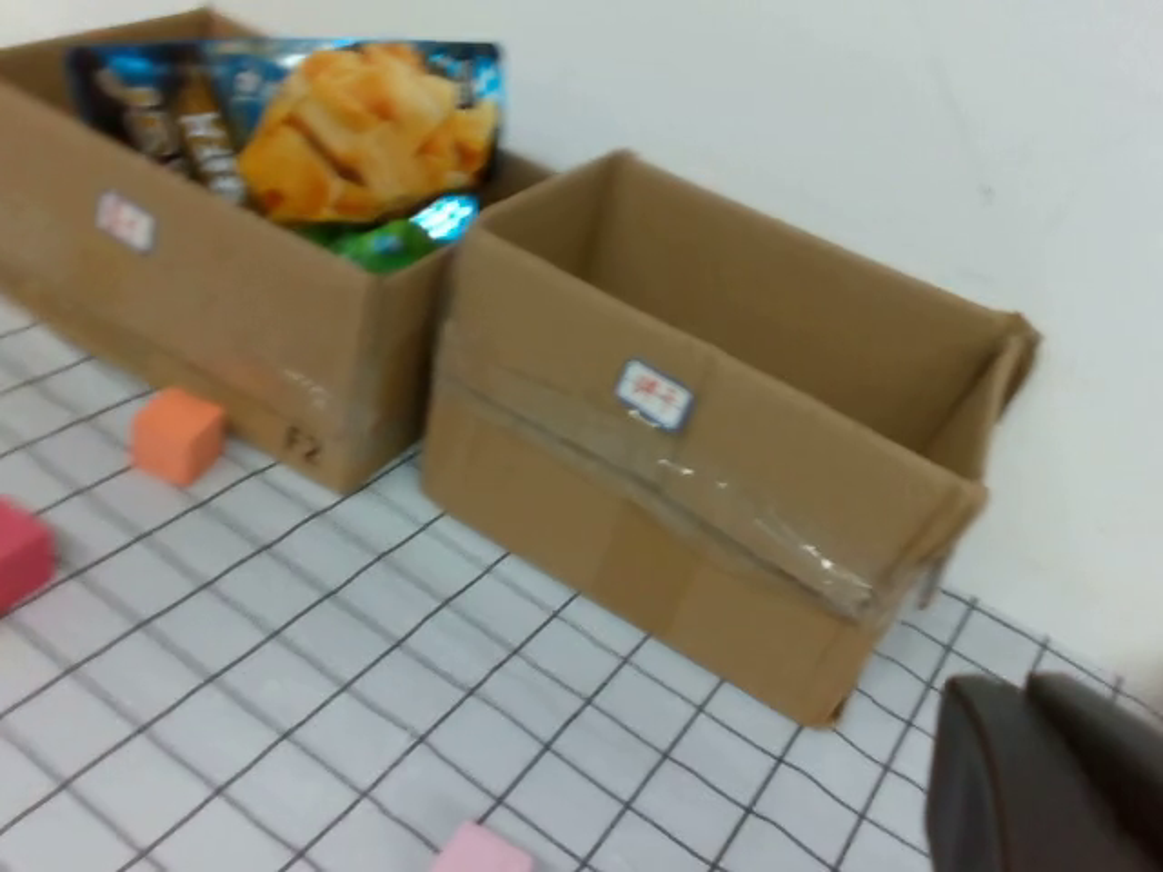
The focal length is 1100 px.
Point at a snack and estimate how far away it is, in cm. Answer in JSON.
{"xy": [349, 131], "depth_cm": 63.1}
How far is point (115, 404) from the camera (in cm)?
66.7
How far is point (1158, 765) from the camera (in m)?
0.09
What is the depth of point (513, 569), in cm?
64.1
